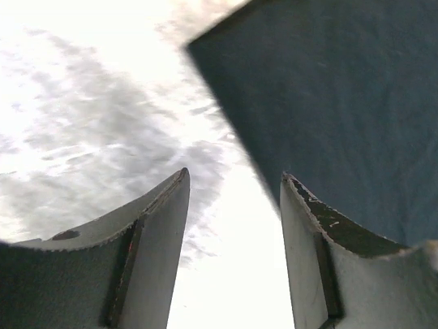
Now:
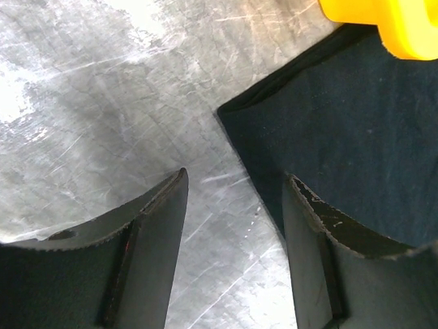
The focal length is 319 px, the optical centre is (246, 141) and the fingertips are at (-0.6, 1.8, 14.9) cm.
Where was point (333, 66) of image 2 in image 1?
[283, 3]
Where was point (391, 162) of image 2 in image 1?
[344, 93]
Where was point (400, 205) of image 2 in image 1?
[356, 133]
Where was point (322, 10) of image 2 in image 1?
out of view
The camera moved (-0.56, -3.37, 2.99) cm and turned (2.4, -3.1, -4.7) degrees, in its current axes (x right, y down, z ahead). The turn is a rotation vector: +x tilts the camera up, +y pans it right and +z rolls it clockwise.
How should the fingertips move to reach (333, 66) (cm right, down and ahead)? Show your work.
In image 1: (283, 3)
Lens distortion: small
Without the rotation = (283, 3) rotated by (-2.4, 3.1, 4.7) degrees = (310, 22)
Shift in y = 22 - 66 = -44 px
Pixels from centre = 22 - 141 = -119 px
Depth = (focal length × move down - pixels from centre × move ahead) / shift = (319 × (-3.37) - (-119) × 2.99) / (-44) = (-1075.03 - (-355.81)) / (-44) = -719.22 / (-44) = 16.3 cm
Right of the camera = (x - centre x) × depth / focal length = (333 - 246) × 16.3 / 319 = 4.4 cm
Down from the camera = (y - centre y) × depth / focal length = (66 - 141) × 16.3 / 319 = -3.8 cm
From the fingertips = (right, down, depth) - fingertips = (4.4, -3.8, 16.3) - (-0.6, 1.8, 14.9) = (5.0, -5.6, 1.4) cm
Is that point where the fingertips would close? no
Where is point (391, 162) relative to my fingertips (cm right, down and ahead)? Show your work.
In image 1: (344, 93)
Lens distortion: small
Without the rotation = (344, 93) rotated by (-2.4, 3.1, 4.7) degrees = (366, 115)
Shift in y = 115 - 162 = -47 px
Pixels from centre = 115 - 141 = -26 px
Depth = (focal length × move down - pixels from centre × move ahead) / shift = (319 × (-3.37) - (-26) × 2.99) / (-47) = (-1075.03 - (-77.74)) / (-47) = -997.29 / (-47) = 21.2 cm
Right of the camera = (x - centre x) × depth / focal length = (391 - 246) × 21.2 / 319 = 9.6 cm
Down from the camera = (y - centre y) × depth / focal length = (162 - 141) × 21.2 / 319 = 1.4 cm
From the fingertips = (right, down, depth) - fingertips = (9.6, 1.4, 21.2) - (-0.6, 1.8, 14.9) = (10.2, -0.4, 6.3) cm
Is that point where the fingertips would close? no
